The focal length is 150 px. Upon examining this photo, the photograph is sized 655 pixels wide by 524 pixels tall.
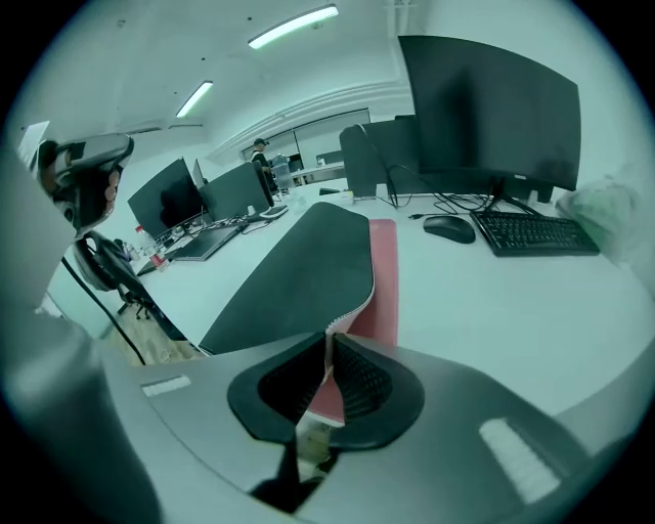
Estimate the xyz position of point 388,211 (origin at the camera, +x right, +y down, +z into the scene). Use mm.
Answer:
(170, -135, 414)

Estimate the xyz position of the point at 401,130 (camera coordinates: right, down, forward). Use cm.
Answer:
(20.9, -37.0, 34.3)

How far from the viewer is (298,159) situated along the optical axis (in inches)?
130.54

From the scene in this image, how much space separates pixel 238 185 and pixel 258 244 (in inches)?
16.81

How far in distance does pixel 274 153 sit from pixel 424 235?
14.521ft

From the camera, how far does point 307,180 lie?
347.7 cm

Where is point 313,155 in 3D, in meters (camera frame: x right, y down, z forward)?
(-0.363, -2.431, 3.202)

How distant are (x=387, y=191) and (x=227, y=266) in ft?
1.775

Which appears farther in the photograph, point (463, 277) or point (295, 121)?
point (295, 121)

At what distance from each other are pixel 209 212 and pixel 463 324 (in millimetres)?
1206

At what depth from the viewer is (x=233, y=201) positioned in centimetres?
70.6

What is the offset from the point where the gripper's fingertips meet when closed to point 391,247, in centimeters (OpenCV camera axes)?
(12.8, -7.5, 18.0)

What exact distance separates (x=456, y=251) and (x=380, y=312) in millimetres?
193

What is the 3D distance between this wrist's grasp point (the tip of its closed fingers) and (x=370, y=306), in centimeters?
11.1

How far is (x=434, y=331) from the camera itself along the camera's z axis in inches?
5.87

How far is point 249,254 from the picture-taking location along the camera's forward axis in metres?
0.397

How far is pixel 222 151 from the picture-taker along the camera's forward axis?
10.530ft

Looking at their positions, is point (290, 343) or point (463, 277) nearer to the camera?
point (290, 343)

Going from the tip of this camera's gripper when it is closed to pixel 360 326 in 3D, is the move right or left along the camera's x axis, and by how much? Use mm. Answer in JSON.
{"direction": "right", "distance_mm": 46}

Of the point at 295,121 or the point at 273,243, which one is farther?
the point at 295,121

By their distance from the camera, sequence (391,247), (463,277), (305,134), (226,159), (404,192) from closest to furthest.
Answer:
(463,277)
(391,247)
(404,192)
(305,134)
(226,159)

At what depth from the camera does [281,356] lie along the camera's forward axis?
0.067 m

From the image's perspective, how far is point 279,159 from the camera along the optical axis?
68.8 centimetres

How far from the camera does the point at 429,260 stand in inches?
9.26

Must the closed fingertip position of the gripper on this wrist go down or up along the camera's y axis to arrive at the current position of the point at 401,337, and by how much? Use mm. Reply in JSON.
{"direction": "down", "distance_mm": 38}

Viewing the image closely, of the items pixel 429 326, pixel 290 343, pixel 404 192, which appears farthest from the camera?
pixel 404 192

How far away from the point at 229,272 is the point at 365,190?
1.600ft
